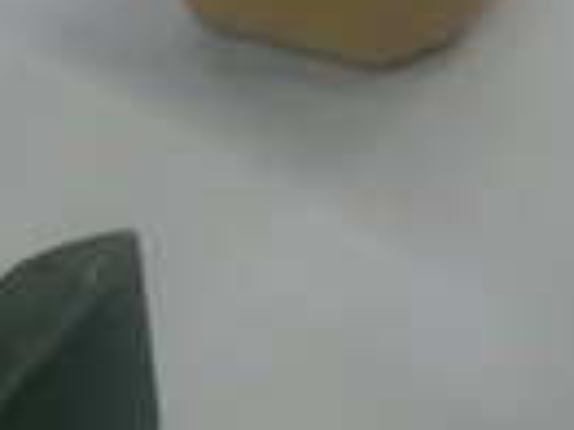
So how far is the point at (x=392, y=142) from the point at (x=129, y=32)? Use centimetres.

7 centimetres

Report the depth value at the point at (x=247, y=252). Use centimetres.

18 centimetres

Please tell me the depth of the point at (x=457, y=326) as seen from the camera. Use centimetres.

16 centimetres

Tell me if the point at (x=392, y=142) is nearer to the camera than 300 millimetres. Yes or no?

yes

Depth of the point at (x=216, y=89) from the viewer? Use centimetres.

20 centimetres

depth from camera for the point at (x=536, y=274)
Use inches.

6 inches

